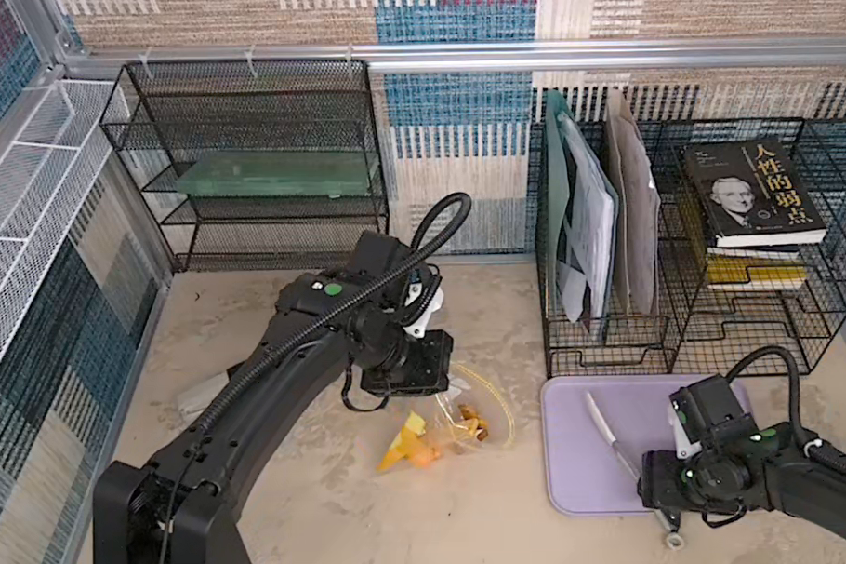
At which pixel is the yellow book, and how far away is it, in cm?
(745, 268), 92.2 cm
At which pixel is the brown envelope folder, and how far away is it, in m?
(634, 144), 0.942 m
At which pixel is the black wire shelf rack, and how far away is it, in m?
(236, 157), 1.084 m
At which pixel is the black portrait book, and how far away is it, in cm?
(747, 194), 99.6 cm
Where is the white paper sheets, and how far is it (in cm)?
(597, 219), 90.3 cm
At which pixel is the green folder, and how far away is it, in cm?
(556, 126), 100.7 cm
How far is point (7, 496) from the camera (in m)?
0.848
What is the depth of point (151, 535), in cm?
51.1
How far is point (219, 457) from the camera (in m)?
0.492
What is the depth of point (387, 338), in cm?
70.3
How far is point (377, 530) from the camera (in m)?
0.928
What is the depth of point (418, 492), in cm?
95.9
